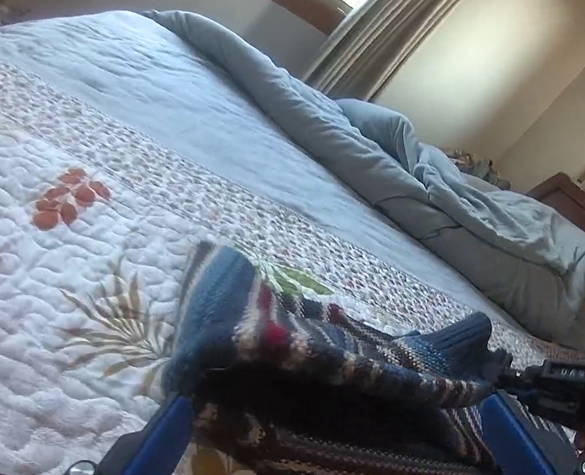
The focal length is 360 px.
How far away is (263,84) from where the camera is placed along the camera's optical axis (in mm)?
958

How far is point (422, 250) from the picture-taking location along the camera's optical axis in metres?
0.829

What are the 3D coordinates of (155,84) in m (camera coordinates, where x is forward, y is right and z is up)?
(0.668, -0.288, 0.324)

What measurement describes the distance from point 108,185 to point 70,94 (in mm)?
239

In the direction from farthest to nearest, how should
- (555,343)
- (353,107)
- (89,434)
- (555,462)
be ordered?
(353,107), (555,343), (89,434), (555,462)

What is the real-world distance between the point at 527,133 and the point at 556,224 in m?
1.251

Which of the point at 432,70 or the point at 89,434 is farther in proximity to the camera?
the point at 432,70

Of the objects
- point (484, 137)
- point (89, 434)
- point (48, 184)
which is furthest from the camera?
point (484, 137)

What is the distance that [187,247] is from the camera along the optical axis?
32.8 centimetres

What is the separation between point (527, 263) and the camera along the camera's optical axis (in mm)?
802

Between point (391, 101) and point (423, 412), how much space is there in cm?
176.2

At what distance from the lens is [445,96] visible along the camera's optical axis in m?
1.768

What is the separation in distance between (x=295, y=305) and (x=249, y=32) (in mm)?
1666

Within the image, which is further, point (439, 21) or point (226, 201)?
point (439, 21)

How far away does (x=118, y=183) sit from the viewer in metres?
0.338

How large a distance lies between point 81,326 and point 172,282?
3.78 inches

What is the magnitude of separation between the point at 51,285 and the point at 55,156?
17.1 centimetres

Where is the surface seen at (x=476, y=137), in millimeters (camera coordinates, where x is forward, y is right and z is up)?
(1930, 1081, 644)

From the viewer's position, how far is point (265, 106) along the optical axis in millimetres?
958

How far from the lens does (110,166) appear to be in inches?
13.97

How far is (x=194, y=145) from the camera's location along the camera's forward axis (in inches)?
22.24

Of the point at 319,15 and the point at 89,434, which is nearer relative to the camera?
the point at 89,434

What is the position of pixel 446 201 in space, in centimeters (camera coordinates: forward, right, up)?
(84.0, 37.9, 9.8)
